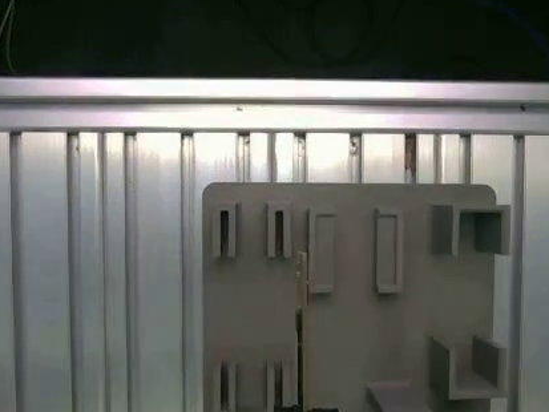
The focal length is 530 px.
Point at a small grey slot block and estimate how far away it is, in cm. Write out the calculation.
Position in the image: (457, 376)
Endpoints: (430, 368), (505, 368)
Size in the image = 505 - 430 = 75 px
True size: about 4.9 cm
Depth = focal length * true size / size in the image = 530 * 4.9 / 75 = 34.6 cm
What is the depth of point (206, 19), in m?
1.17
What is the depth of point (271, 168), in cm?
37.5
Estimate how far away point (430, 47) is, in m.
1.19
